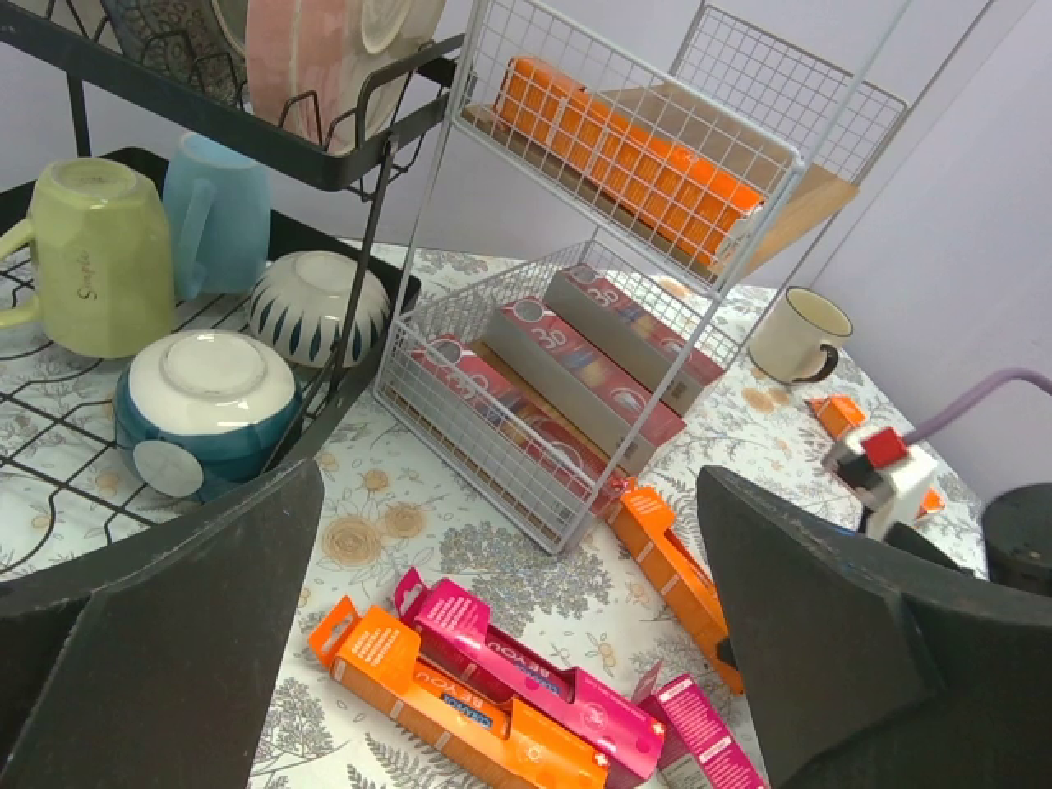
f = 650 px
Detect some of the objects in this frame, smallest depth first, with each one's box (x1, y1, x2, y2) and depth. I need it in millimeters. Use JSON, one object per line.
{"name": "black dish rack", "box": [0, 0, 464, 592], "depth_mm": 275}
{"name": "pink plate", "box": [247, 0, 445, 153], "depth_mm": 291}
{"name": "white wire rack", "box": [452, 0, 804, 289], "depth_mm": 331}
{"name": "orange box", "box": [495, 56, 763, 266], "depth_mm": 332}
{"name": "orange box", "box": [309, 598, 608, 789], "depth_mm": 349}
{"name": "teal and white bowl", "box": [115, 330, 301, 501], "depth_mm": 362}
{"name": "pink box", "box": [633, 662, 768, 789], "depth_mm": 369}
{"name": "pink box", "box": [394, 569, 664, 789], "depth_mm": 371}
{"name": "green mug", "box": [0, 158, 176, 358], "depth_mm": 380}
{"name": "white wire rack", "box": [376, 242, 740, 552], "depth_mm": 460}
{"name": "blue mug", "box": [163, 133, 271, 301], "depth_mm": 469}
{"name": "teal and white bowl", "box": [250, 251, 390, 368], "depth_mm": 475}
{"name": "orange box", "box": [610, 483, 743, 694], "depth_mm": 489}
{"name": "pink box", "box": [411, 334, 625, 514], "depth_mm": 518}
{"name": "pink box", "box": [483, 299, 685, 473], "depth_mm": 544}
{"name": "pink box", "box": [544, 265, 725, 416], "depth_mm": 645}
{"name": "beige mug", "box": [748, 288, 853, 385], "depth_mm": 730}

